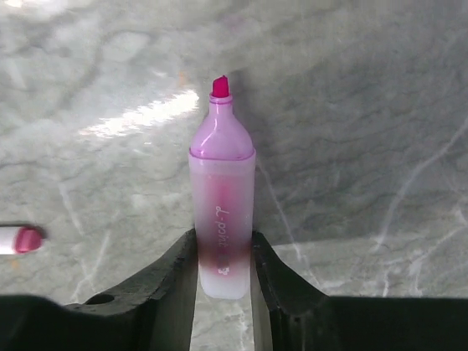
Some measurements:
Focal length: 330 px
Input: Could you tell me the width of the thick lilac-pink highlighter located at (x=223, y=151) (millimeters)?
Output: 23 millimeters
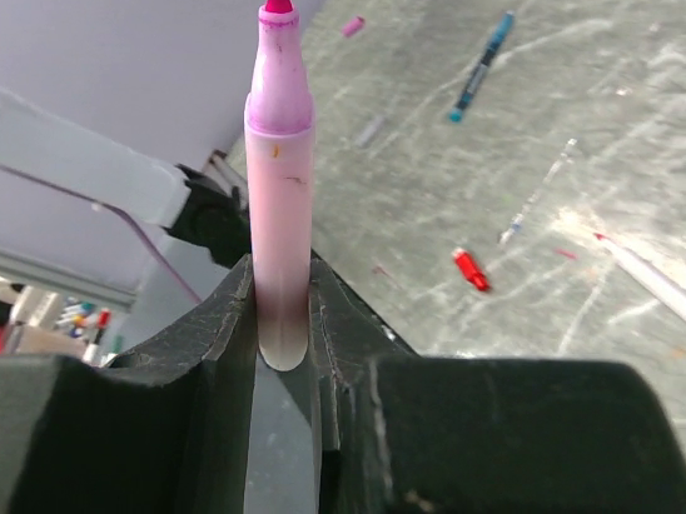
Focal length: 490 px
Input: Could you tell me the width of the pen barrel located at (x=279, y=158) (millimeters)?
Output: 14 millimeters
